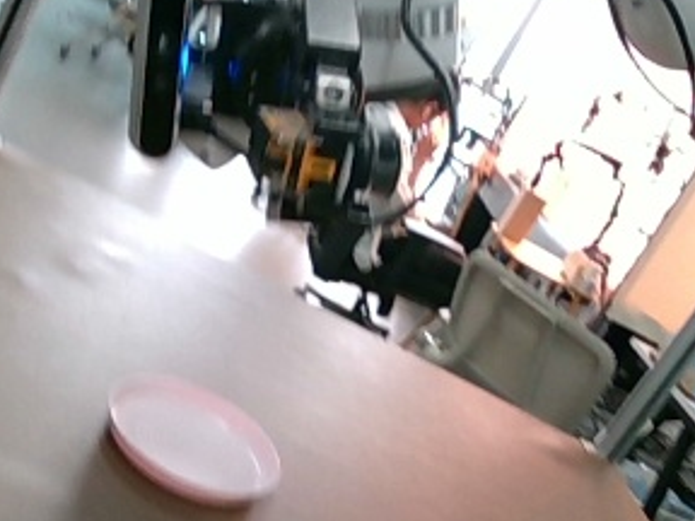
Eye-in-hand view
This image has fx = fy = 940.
> Is point [462, 3] nearer to the camera than point [254, 334], or the other way round?
Point [462, 3].
> Is point [27, 285] located more distant from the camera compared to point [298, 47]?
Yes.
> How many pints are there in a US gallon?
8 pints
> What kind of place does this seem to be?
A robotics lab or workshop
> Give me the range from the camera to point [679, 346]. (Unit: cm) Roughly is fine. Don't use digits.
One hundred seventy-two centimetres.
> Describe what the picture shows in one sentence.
A tilted, slightly blurry view shows a round pink plate on a table, with robot hardware hanging above it and a person, a chair and clutter in the bright room behind.
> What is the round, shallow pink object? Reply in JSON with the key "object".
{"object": "plate"}
> whats closer to the camera the pink plate at [194, 442] or point [112, 319]
The pink plate at [194, 442].
